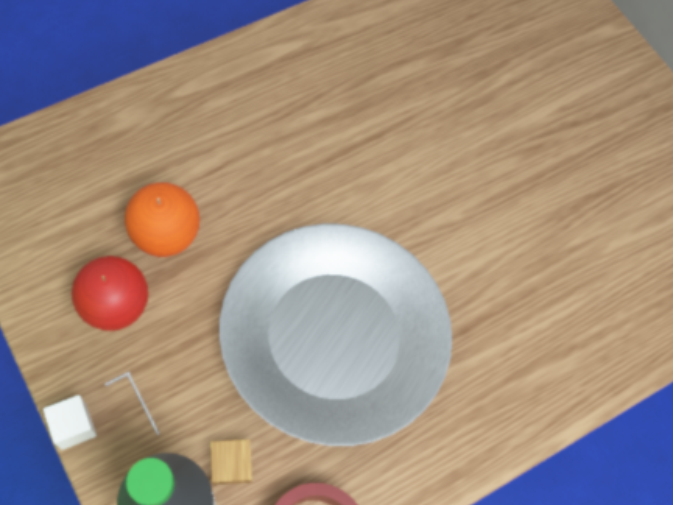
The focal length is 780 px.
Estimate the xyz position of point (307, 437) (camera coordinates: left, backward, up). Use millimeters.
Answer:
(30, -797, -192)

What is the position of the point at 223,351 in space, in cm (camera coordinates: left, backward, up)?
(12.2, -82.3, -10.7)

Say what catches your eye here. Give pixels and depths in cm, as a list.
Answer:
- plate [335,334]: 86.8 cm
- block [231,462]: 77.7 cm

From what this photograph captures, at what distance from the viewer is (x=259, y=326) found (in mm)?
857

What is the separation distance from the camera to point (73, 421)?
76.1 cm

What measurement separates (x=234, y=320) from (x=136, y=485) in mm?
358

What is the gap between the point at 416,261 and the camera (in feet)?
2.93

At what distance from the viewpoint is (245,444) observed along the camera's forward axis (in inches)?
30.95

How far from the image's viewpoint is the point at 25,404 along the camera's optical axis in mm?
1673

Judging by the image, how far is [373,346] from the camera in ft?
2.84

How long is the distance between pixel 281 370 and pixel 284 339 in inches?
1.42

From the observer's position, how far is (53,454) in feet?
5.37

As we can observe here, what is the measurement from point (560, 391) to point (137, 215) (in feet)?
1.65

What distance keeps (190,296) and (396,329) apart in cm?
23.6

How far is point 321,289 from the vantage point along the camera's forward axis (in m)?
0.89
